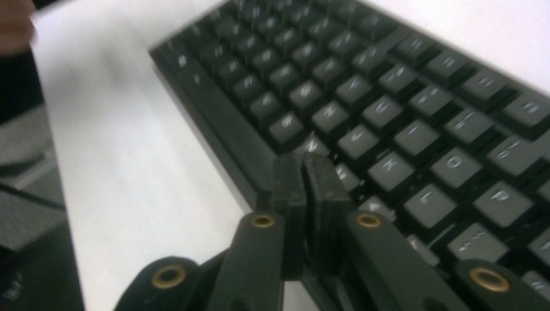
Euclidean distance the keyboard at (414, 130) to the spot at pixel (345, 100): 3.4 centimetres
viewer distance to the keyboard at (414, 130): 12.0 centimetres
the spot at pixel (439, 93) depth: 12.6 centimetres
farther of the spot at pixel (409, 110) and the spot at pixel (319, 55): The spot at pixel (319, 55)
camera depth of the spot at pixel (345, 100): 13.6 centimetres
Euclidean distance the spot at pixel (319, 55) to the spot at pixel (409, 110): 5.7 centimetres
